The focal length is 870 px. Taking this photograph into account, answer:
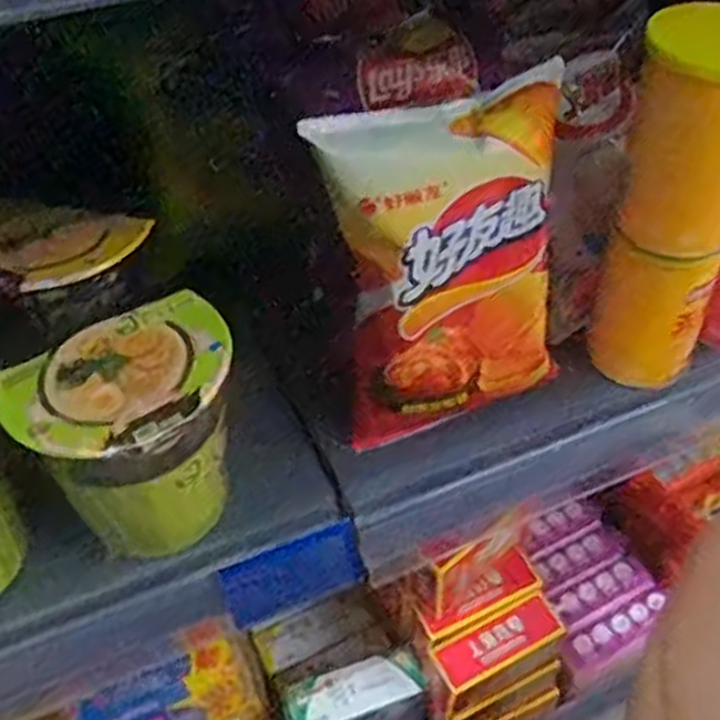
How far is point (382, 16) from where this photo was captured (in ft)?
1.502

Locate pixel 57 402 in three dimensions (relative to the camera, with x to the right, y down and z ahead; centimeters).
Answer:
(-13.6, 1.9, 40.0)

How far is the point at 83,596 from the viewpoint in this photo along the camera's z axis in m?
0.473

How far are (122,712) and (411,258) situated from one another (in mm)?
351

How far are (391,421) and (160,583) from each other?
15.2 cm

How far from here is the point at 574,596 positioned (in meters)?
0.749

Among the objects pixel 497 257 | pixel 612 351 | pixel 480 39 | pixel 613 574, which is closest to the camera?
pixel 497 257

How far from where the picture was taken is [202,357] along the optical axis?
41.6 cm

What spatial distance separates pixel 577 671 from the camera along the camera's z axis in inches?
27.63

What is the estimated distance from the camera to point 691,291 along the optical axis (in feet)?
1.636

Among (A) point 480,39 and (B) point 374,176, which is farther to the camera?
(A) point 480,39

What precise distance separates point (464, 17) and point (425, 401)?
0.969ft

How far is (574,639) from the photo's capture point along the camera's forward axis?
2.354 feet

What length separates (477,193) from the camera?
16.89 inches

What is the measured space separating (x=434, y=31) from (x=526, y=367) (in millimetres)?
196

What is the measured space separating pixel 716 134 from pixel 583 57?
0.215 meters

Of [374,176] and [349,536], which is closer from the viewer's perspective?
[374,176]

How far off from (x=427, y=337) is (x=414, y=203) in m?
0.079

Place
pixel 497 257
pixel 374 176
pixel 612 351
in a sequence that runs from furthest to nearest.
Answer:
pixel 612 351, pixel 497 257, pixel 374 176

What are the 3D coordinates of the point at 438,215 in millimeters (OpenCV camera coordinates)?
(39, -71, 424)

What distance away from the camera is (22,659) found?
472 millimetres

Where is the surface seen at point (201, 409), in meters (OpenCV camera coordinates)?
(-0.071, 0.022, 0.398)

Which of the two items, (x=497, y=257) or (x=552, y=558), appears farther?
(x=552, y=558)
